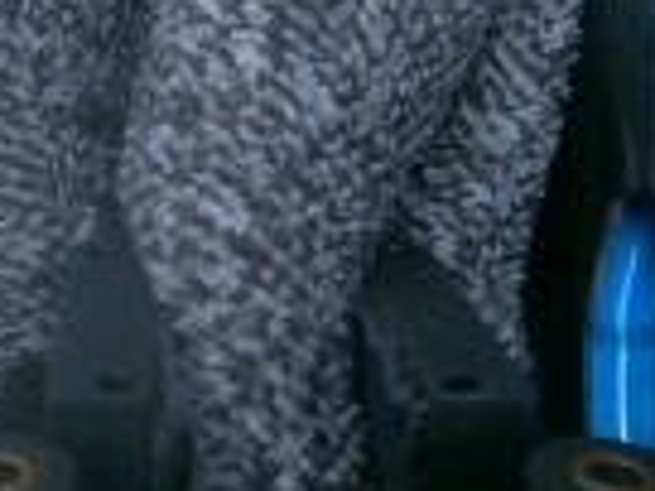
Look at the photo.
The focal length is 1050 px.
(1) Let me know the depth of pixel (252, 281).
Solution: Approximately 80 mm.
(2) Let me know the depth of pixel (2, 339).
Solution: Approximately 90 mm.
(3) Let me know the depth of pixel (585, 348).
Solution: Approximately 103 mm.
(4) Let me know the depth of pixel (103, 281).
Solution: Approximately 84 mm.
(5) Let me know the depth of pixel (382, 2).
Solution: Approximately 84 mm.
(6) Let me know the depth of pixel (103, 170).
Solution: Approximately 94 mm.
